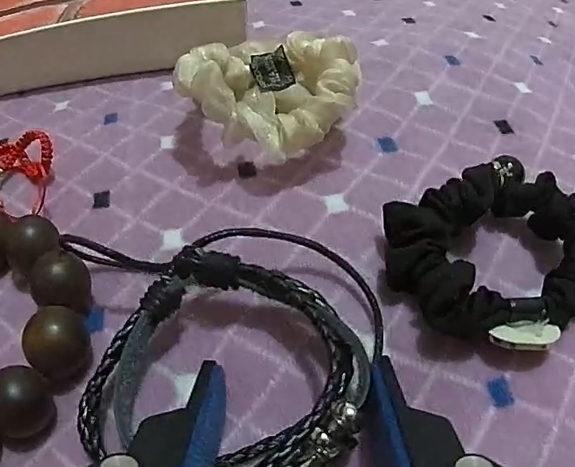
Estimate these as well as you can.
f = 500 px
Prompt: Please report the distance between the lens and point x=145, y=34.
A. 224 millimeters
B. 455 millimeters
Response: A. 224 millimeters

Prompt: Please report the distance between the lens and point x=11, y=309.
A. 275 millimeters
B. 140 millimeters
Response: B. 140 millimeters

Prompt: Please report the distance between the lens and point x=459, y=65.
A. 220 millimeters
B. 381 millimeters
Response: A. 220 millimeters

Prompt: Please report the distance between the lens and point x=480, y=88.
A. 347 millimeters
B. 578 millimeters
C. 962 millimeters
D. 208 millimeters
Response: D. 208 millimeters

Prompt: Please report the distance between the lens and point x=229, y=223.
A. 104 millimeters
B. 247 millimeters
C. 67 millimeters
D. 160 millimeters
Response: D. 160 millimeters

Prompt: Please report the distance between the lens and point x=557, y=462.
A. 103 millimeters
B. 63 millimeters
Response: A. 103 millimeters

